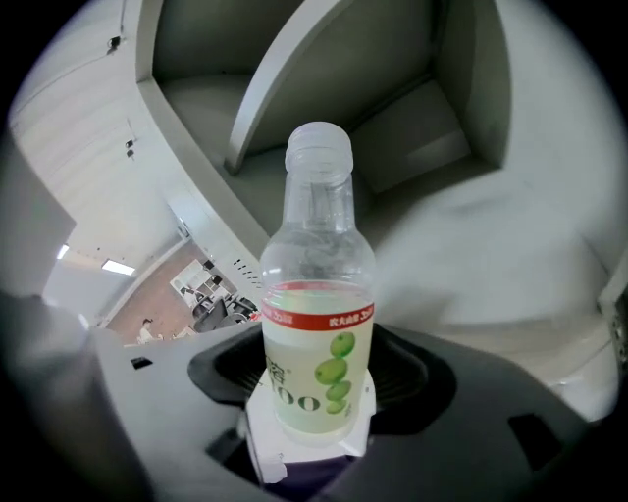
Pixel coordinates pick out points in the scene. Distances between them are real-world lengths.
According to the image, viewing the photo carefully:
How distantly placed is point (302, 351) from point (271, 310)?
0.074 ft

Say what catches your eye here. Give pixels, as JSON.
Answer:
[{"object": "clear drink bottle", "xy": [317, 323]}]

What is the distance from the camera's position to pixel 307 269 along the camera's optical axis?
0.203ft

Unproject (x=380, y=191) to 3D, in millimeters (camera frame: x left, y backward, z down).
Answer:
(-185, -401, -178)

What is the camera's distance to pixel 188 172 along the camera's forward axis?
10.8 cm

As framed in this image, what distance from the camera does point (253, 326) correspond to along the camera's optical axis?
7.3 centimetres

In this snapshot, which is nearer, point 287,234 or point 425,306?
point 287,234

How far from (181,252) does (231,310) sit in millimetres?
3130

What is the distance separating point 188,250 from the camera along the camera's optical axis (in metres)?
3.36

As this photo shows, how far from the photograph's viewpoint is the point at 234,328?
0.07m

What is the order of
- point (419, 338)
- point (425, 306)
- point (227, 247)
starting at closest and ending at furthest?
1. point (419, 338)
2. point (425, 306)
3. point (227, 247)

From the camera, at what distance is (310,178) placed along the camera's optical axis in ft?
0.23

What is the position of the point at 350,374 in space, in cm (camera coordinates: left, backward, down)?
(-1.6, -5.9, 5.9)

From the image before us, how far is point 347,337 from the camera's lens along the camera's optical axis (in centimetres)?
5.8

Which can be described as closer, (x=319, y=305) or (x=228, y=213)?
(x=319, y=305)

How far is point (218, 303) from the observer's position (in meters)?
1.49

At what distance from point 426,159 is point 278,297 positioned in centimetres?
43.9
